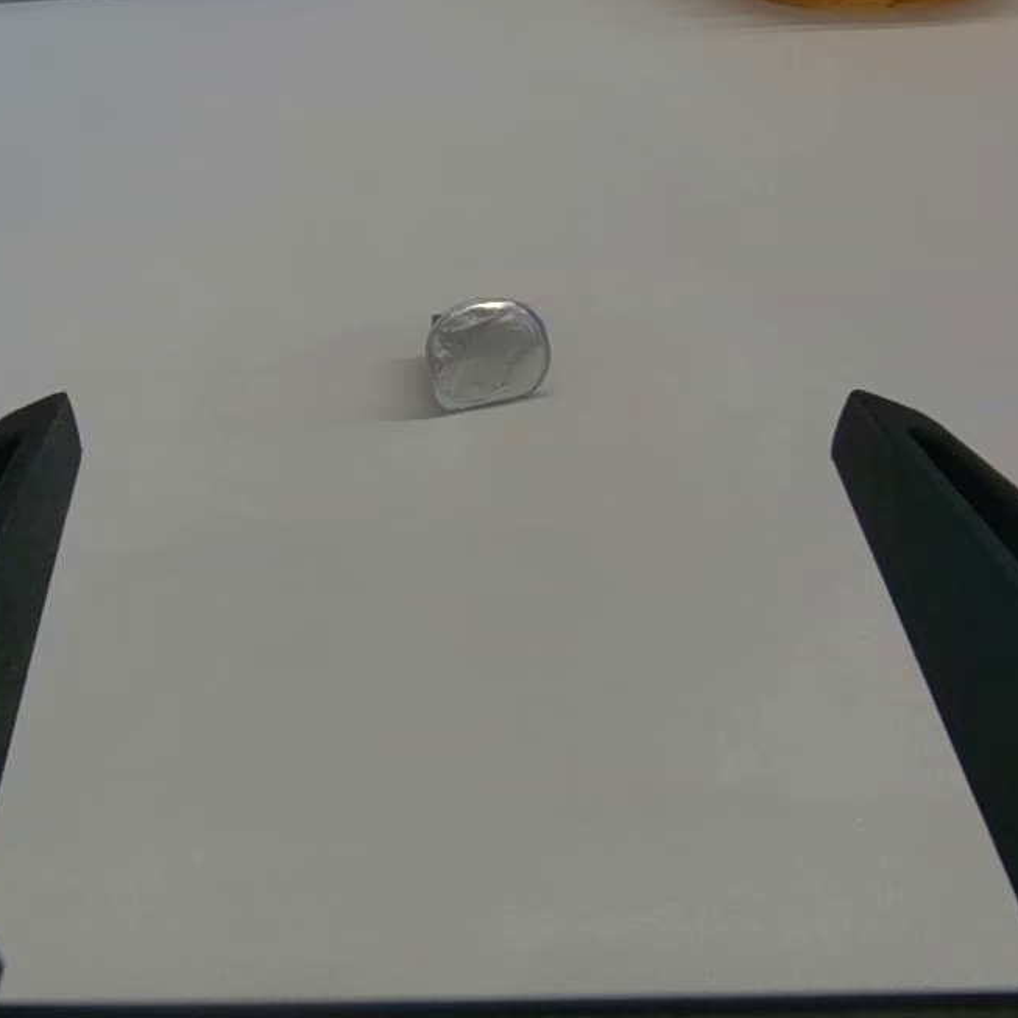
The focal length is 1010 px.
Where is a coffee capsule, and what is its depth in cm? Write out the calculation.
Pixel: (487, 356)
Opposite edges: (428, 362), (549, 342)
Size in pixels = √((549 - 428)² + (362 - 342)²) = 123 px
Real size ≈ 3.5 cm
Distance from the camera = focal length × real size / size in pixels = 1010 × 3.5 / 123 = 28.7 cm
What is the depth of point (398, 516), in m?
0.257
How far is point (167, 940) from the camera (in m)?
0.179
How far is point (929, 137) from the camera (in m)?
0.402
